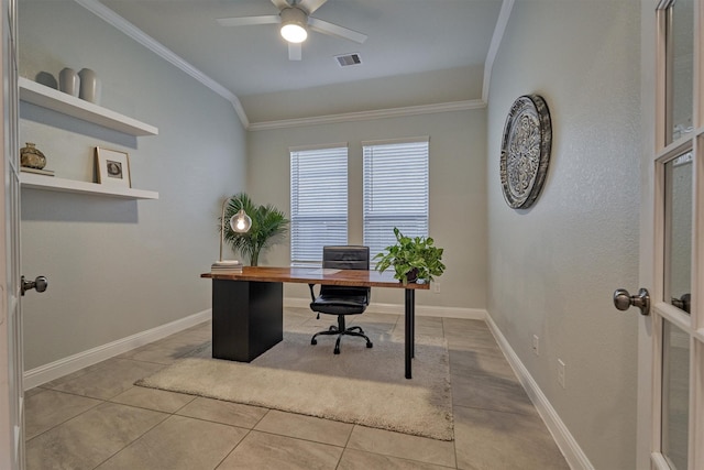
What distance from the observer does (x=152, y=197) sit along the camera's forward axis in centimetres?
289

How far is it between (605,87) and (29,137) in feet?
11.2

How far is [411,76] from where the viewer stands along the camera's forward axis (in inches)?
147

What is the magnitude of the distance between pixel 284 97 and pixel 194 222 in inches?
82.2

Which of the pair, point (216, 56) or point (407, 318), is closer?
point (407, 318)

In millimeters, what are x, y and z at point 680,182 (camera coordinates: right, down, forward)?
(758, -122, 708)

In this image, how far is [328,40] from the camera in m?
3.04

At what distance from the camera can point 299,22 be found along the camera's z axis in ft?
7.70

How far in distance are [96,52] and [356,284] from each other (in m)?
2.95

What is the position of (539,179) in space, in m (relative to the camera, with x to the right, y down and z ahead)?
(1.17, -0.34, 1.91)

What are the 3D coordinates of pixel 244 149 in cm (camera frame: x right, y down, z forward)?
(-164, -131, 469)

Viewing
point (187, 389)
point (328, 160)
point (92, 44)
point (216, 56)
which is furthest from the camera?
point (328, 160)

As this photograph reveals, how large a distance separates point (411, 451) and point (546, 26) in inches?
99.0

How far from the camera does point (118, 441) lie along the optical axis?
1.63 m

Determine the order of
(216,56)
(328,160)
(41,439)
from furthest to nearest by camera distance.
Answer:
(328,160) > (216,56) > (41,439)

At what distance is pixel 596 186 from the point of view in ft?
4.24

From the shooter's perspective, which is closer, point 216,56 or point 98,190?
point 98,190

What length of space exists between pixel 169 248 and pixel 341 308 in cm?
205

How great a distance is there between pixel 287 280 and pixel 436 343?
5.42ft

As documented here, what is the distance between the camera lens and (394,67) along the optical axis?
357 centimetres

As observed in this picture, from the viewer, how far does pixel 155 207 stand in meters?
3.17

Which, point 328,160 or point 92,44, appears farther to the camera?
point 328,160

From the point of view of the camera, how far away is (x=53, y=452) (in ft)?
5.07
